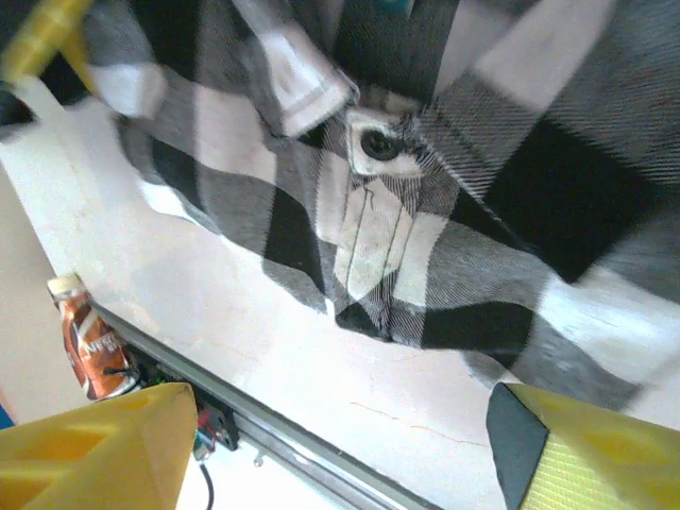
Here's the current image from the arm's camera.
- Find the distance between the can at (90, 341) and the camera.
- 51.8cm.
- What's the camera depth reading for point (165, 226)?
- 33.6cm.
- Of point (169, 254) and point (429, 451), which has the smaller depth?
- Point (429, 451).
